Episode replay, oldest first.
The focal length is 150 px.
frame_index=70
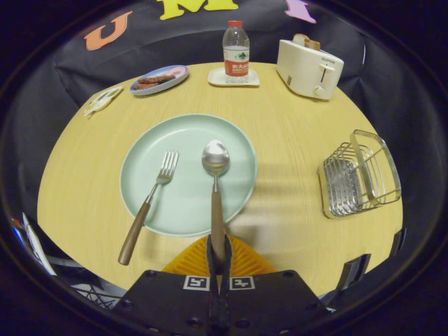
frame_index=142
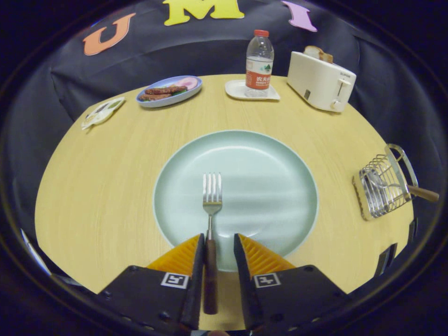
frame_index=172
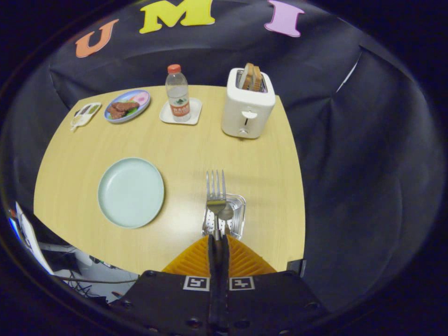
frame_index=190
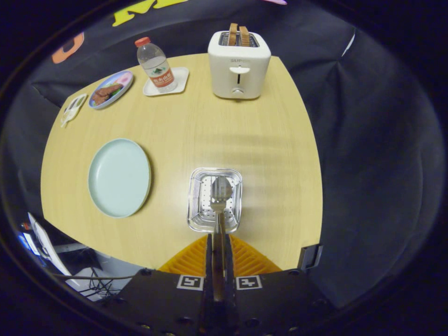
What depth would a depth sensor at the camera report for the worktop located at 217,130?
33.1 cm
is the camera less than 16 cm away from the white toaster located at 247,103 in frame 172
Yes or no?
no
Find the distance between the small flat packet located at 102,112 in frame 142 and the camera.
34.2 cm
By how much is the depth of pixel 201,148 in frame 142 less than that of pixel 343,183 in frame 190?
34.7 cm
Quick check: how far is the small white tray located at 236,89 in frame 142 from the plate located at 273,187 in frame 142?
34.2 cm
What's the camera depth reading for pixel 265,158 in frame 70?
22.2 cm
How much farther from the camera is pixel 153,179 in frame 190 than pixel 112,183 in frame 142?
10.4 cm
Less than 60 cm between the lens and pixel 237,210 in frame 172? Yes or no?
yes
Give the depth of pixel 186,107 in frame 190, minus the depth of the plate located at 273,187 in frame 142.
15.4 cm
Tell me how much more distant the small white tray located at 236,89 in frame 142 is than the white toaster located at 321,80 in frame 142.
13.8 cm
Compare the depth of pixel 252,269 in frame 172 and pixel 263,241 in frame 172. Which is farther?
pixel 263,241 in frame 172
